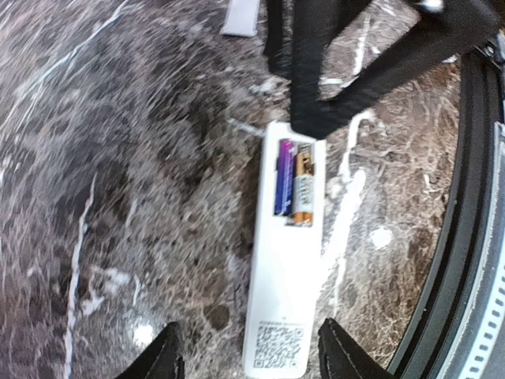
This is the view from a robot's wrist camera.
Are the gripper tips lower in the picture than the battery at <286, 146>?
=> Yes
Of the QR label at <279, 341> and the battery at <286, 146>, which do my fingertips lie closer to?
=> The QR label
